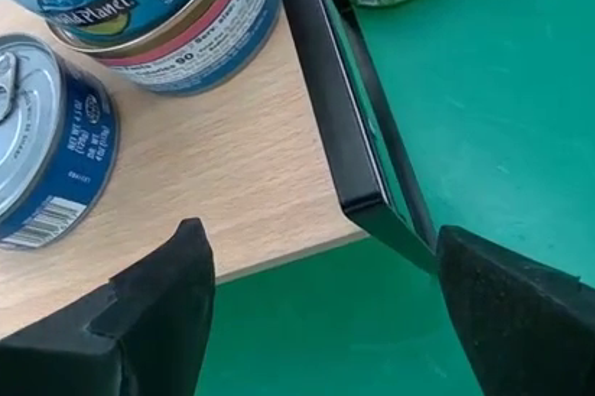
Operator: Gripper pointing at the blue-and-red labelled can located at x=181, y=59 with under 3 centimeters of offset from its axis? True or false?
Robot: false
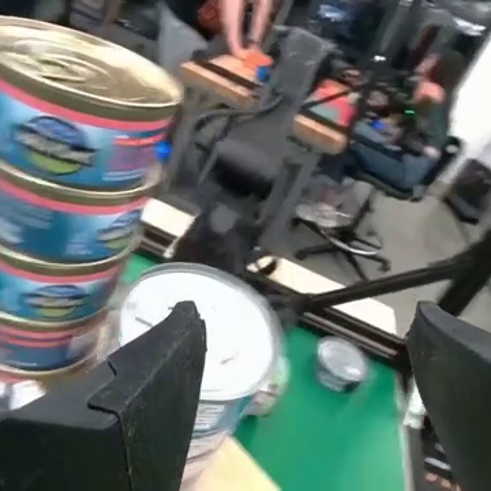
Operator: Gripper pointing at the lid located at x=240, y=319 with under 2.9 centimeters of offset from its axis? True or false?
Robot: false
